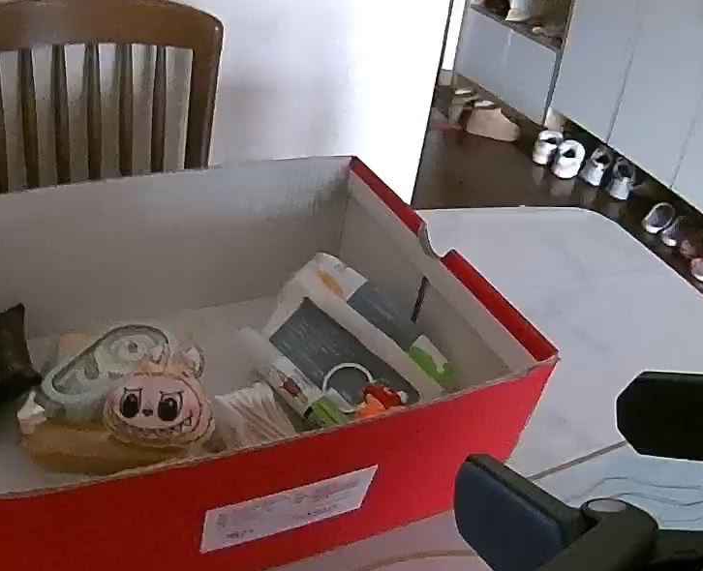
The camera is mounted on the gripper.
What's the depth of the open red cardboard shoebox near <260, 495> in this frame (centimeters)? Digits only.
28.6
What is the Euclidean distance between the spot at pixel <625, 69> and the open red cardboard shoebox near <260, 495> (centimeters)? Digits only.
250.1
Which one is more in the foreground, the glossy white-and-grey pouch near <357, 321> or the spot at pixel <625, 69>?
glossy white-and-grey pouch near <357, 321>
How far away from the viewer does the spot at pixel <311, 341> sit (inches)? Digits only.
16.8
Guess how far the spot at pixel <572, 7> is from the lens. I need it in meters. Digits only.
2.530
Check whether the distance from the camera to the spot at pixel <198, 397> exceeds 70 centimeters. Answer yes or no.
No
